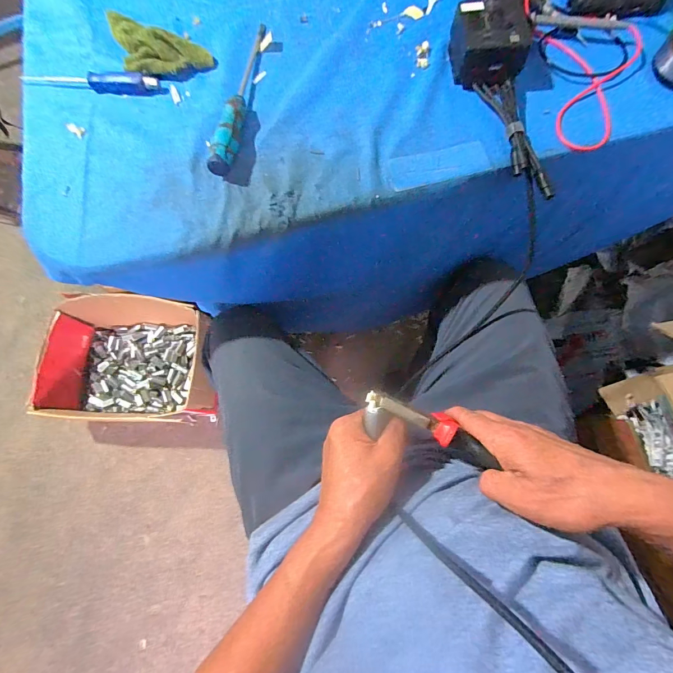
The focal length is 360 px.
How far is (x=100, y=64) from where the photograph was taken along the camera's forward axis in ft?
1.534

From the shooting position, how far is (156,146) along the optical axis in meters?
0.441

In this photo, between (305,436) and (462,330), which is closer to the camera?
(305,436)

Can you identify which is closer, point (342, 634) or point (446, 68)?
point (342, 634)

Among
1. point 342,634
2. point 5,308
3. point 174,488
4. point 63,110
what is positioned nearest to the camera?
point 342,634

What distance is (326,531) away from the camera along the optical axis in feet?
0.924

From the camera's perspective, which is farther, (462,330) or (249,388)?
(462,330)

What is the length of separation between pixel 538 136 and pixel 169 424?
38.71 inches

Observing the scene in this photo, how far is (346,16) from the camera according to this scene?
483 mm

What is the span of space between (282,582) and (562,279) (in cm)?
91.4

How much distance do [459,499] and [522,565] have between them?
0.060m

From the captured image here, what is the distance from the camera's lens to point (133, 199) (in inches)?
16.58

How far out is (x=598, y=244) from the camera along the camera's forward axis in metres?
0.815

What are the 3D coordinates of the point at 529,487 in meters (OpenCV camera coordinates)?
(0.137, 0.107, 0.255)

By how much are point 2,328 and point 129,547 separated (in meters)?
0.804

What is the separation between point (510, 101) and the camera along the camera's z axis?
1.374ft

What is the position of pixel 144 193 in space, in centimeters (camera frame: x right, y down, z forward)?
(-22.5, -16.8, 42.3)

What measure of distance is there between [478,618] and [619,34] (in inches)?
25.20

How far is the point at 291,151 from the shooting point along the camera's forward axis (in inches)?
16.85

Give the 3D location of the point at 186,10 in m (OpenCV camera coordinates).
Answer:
(-0.209, -0.454, 0.502)

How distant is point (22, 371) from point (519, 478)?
4.343 feet

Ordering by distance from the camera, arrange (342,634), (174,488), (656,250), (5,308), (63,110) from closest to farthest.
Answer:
1. (342,634)
2. (63,110)
3. (656,250)
4. (174,488)
5. (5,308)

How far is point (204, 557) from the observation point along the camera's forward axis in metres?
0.899
